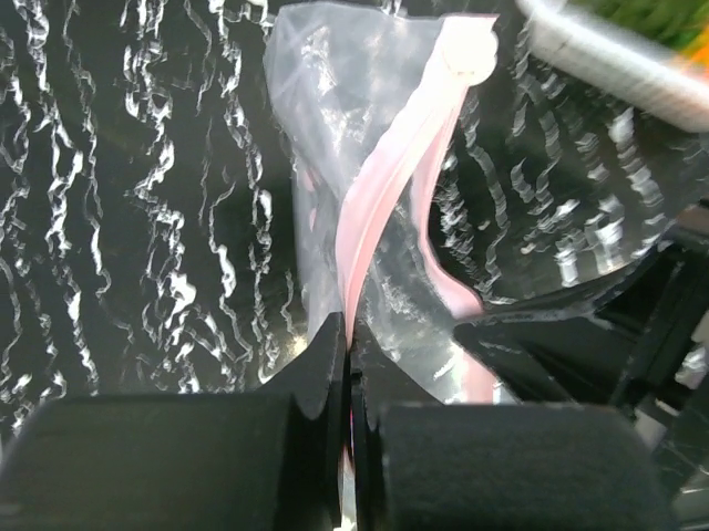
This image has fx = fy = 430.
[request] Estimate depth: point 74,384. Measure in m.
[reply] 0.467 m.
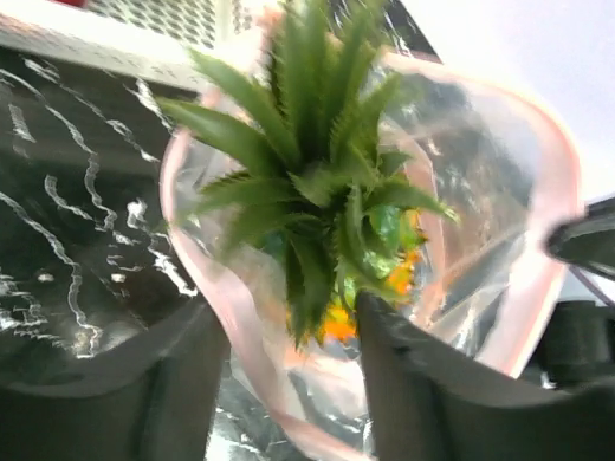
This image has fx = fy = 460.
[request] Estimate depth: point 412,440. Measure in m.
[reply] 0.073 m.
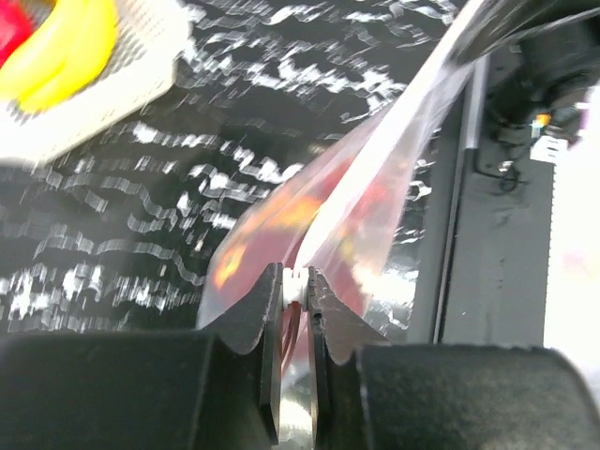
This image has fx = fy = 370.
[request] Estimate depth: point 6,224. Measure in m.
[reply] 0.414 m.
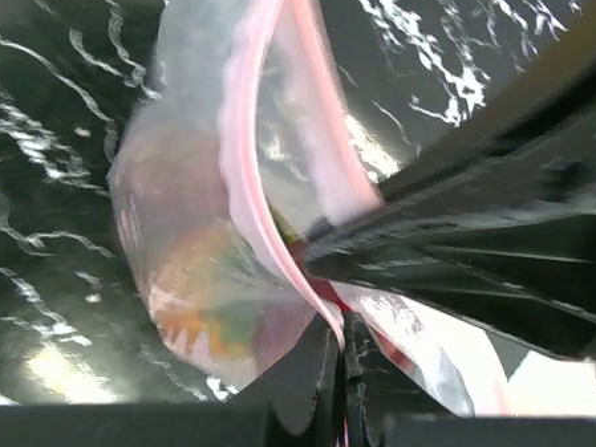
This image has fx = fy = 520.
[request] Estimate depth: point 513,57. Measure in m.
[reply] 0.528 m.
